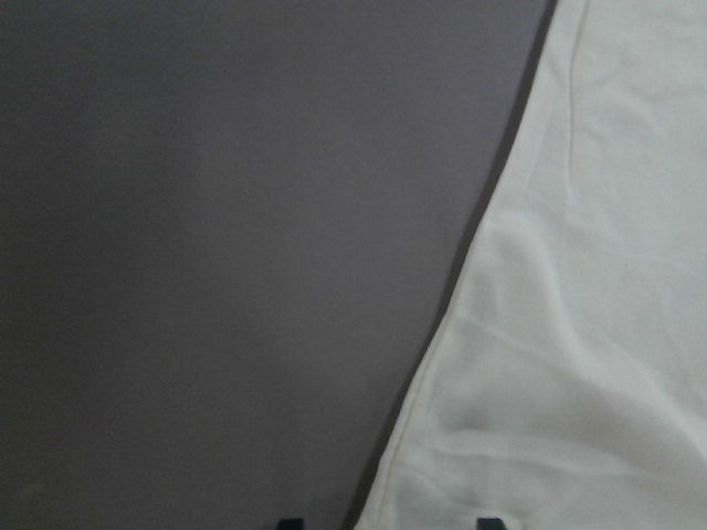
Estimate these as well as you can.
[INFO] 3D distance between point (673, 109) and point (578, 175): 1.7 inches
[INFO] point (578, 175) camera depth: 6.6 inches
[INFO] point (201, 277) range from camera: 6.2 inches
